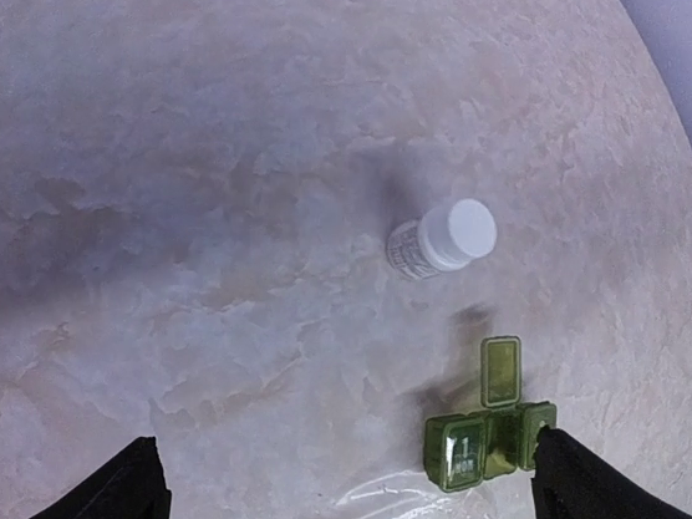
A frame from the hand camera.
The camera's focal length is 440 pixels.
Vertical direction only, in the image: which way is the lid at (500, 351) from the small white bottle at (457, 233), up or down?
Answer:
down
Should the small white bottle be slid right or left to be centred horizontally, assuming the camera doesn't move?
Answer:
left
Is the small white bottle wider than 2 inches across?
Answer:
nope
